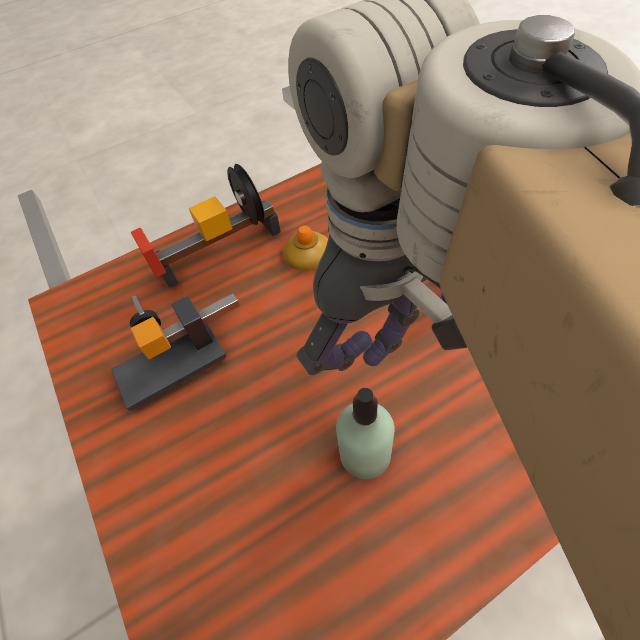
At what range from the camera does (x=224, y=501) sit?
0.570 metres

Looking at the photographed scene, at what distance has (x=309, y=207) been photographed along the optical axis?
0.882 m

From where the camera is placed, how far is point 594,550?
9.7 centimetres

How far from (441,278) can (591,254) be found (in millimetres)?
79

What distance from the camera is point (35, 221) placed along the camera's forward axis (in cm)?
97.7

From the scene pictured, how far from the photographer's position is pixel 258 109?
2.500 m

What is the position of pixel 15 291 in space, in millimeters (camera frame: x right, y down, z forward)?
(-1265, -118, 1838)

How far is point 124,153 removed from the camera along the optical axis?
235.8 cm

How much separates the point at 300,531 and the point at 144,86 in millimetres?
3012

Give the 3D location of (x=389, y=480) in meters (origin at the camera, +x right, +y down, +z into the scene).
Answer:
(0.089, 0.206, 0.567)

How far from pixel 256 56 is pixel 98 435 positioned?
2924 mm

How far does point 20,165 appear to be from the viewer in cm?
237.5

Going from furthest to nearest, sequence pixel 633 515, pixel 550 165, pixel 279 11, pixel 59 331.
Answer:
1. pixel 279 11
2. pixel 59 331
3. pixel 550 165
4. pixel 633 515

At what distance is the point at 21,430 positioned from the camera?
1.467 meters

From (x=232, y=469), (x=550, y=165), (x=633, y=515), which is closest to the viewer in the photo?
(x=633, y=515)

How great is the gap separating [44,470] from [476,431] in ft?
4.484

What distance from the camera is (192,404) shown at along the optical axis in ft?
2.143

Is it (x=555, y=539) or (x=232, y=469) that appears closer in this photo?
(x=555, y=539)

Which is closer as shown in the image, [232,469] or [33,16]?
[232,469]

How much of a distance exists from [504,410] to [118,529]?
581mm

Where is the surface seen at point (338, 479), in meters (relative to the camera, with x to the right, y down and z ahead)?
(0.024, 0.207, 0.573)

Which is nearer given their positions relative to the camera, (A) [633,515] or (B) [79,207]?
(A) [633,515]

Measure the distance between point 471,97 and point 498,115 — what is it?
0.42 inches
